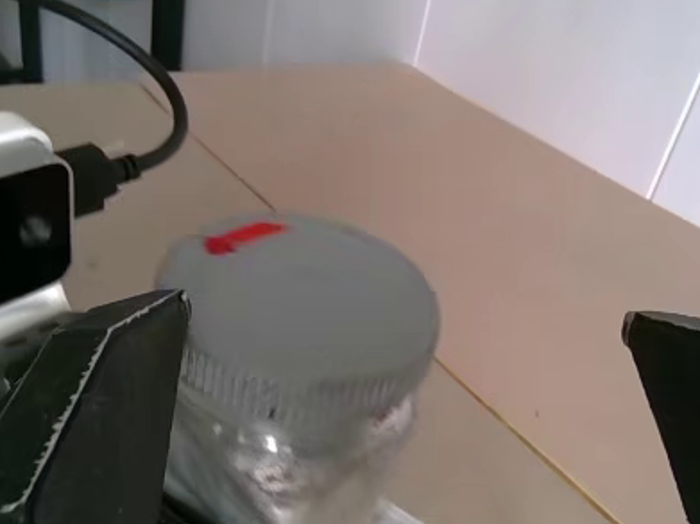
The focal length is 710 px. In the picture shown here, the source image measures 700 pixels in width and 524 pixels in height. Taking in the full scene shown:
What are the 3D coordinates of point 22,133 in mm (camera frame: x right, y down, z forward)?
(-83, -33, 178)

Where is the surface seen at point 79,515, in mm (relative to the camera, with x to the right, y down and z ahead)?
(-25, 23, 64)

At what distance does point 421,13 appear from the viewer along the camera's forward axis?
907 mm

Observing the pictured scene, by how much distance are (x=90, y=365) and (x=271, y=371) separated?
4.2 centimetres

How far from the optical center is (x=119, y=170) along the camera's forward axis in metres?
0.214

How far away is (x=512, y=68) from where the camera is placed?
2.680 ft

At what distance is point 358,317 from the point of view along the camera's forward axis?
0.122m

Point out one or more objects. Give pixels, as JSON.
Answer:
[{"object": "lid", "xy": [305, 303]}]

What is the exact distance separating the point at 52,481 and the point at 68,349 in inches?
0.67

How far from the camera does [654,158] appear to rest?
2.325 feet

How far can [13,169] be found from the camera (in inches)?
6.63

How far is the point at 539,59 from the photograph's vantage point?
78.7cm

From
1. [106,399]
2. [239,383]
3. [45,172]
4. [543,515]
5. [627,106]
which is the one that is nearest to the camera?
[106,399]

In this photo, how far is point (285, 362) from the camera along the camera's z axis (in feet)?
0.365

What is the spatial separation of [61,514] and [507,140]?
796 mm

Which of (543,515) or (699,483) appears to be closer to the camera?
(699,483)

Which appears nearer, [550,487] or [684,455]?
[684,455]

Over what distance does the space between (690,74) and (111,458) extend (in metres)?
0.715
